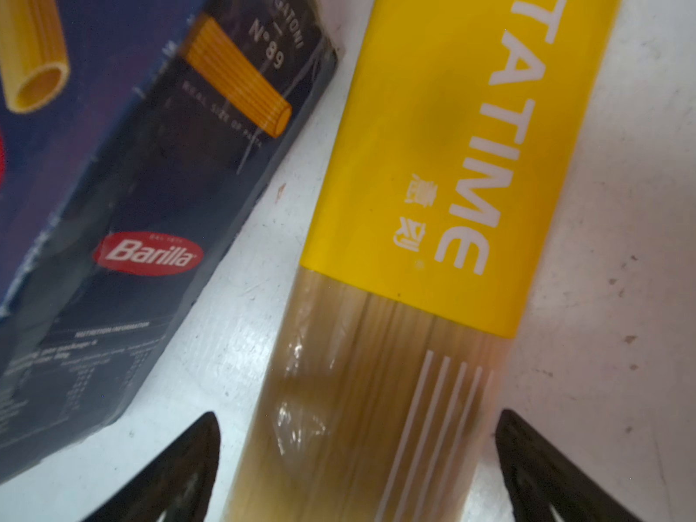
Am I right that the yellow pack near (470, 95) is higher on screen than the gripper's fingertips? yes
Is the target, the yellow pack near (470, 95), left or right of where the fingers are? right
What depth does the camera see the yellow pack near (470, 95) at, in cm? 9.2
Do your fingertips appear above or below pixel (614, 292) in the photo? below
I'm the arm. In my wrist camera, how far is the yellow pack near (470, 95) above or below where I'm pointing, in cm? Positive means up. +9.0
